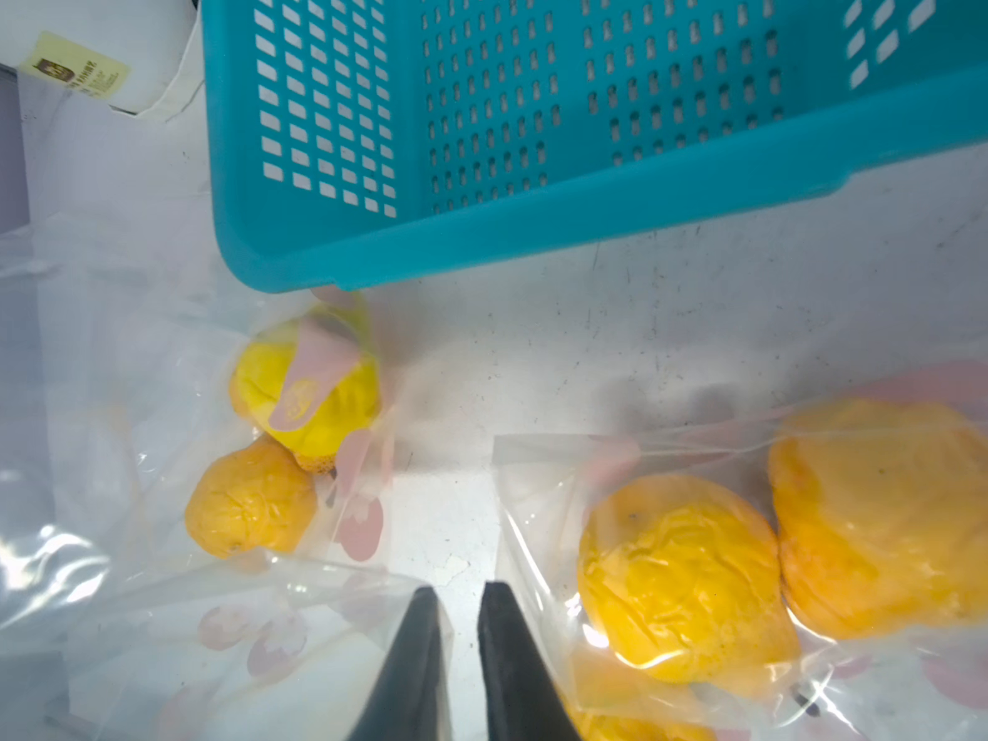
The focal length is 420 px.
**Question:** In which direction, left or right, would the bright yellow fruit located at <925, 523> travel across the frame if it were taken away from the middle?
A. right
B. left
**Answer:** A

**Question:** Does the bright yellow fruit located at <925, 523> come after or before the image centre in a right-to-left scan?
A. before
B. after
**Answer:** A

